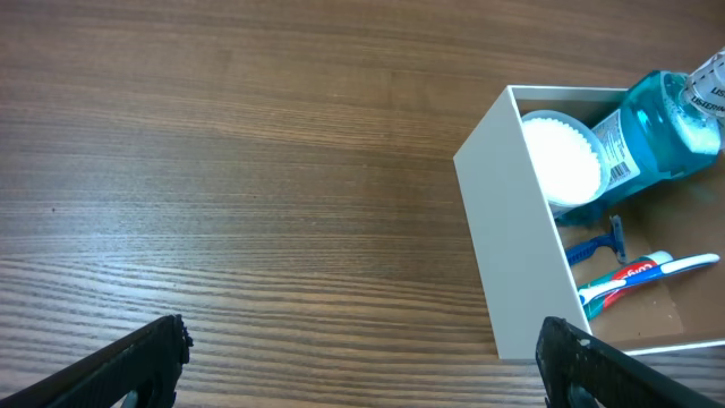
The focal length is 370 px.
So which is further, point x=648, y=179 or point x=124, y=135? Answer: Point x=124, y=135
Given 20 centimeters, is point x=54, y=188 nearer the camera than that? Yes or no? Answer: No
Tell me the distance between point x=620, y=51 and point x=124, y=135. Answer in centimeters. Answer: 56.6 centimeters
In this image, which is closer: point x=105, y=188 or point x=698, y=141? Answer: Point x=698, y=141
